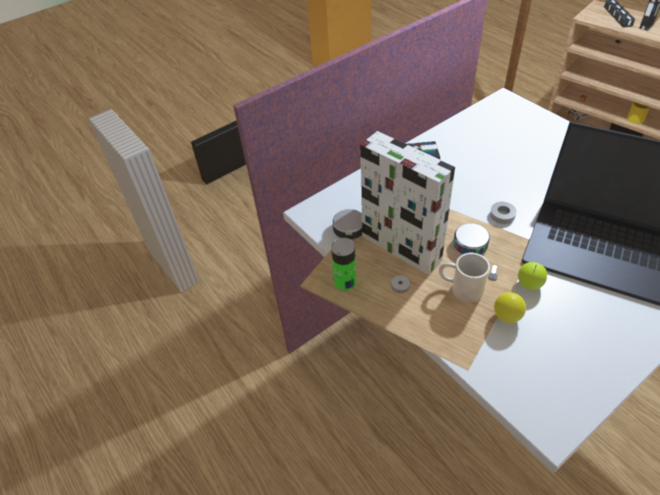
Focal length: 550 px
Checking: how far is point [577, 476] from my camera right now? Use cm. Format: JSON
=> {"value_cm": 183}
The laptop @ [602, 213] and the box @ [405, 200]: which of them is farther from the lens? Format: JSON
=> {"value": "laptop"}
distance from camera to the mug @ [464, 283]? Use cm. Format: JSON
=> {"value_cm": 121}
